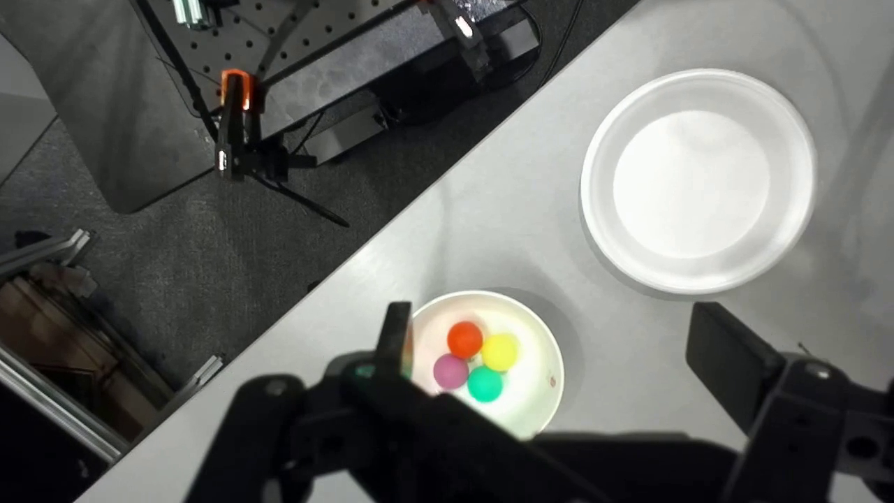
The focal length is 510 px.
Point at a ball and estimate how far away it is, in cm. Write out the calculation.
Pixel: (464, 340)
Opposite edges: (456, 322), (473, 356)
Size in pixels = sqrt((473 - 456)^2 + (356 - 322)^2) = 38 px
Real size ≈ 3.9 cm
Depth = focal length * real size / size in pixels = 510 * 3.9 / 38 = 52.3 cm
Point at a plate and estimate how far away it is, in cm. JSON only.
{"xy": [692, 186], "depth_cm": 52.9}
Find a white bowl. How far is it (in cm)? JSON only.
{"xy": [536, 355], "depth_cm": 54.7}
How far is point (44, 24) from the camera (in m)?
0.53
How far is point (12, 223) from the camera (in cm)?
148.6
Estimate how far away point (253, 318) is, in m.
1.44
